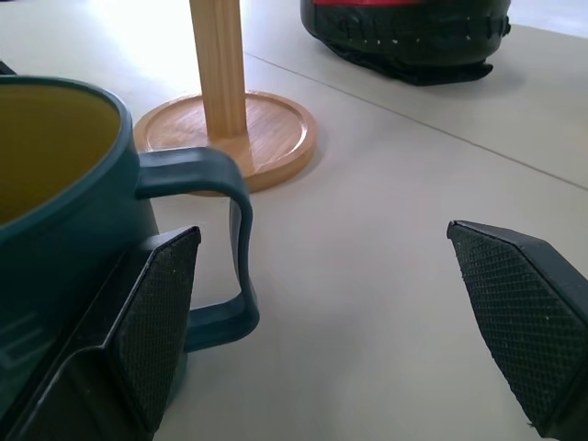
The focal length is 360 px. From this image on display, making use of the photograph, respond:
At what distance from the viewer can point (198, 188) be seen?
0.086 m

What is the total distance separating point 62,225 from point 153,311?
22mm

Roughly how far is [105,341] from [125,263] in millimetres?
19

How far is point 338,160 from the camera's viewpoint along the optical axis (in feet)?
0.827

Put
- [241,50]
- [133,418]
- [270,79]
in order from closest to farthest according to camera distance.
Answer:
[133,418]
[241,50]
[270,79]

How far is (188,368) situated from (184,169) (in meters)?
0.073

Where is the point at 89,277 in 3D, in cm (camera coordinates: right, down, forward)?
(-3.7, 1.1, 6.6)

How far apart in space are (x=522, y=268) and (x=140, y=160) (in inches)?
3.43

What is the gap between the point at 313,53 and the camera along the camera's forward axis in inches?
16.22

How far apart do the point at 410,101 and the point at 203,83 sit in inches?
7.48

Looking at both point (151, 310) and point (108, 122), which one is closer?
point (151, 310)

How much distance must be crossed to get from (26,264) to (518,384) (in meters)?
0.093

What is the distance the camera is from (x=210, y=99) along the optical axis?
0.755 feet

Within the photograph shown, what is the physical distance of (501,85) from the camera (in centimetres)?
34.6

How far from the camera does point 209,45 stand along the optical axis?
0.210m

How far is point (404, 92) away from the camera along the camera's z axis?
1.104 ft

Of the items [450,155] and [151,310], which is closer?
[151,310]

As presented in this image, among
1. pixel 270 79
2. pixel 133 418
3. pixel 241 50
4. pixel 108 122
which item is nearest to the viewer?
pixel 133 418

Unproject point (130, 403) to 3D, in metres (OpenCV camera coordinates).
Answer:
(-0.027, 0.031, 0.061)

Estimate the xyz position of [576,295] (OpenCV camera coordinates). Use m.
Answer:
(0.049, 0.013, 0.061)

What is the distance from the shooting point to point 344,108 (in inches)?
12.49

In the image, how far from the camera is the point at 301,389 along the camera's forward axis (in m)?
0.124

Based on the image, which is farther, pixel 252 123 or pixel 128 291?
pixel 252 123
